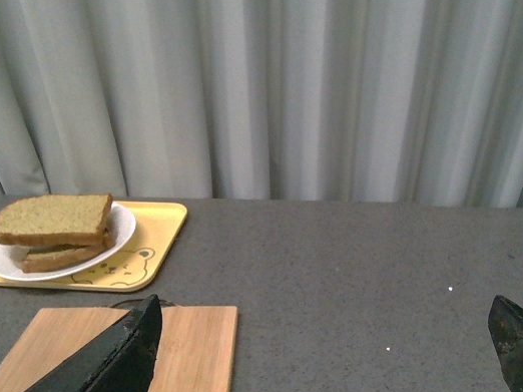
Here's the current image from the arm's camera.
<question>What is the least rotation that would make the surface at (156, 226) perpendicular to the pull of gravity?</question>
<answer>About 1 deg.</answer>
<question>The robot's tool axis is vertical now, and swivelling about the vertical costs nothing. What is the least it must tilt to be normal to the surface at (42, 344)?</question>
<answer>About 1 deg.</answer>
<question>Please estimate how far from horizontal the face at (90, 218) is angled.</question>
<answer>About 4 deg.</answer>
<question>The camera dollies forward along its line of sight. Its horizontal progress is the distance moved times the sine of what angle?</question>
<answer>About 64 deg.</answer>
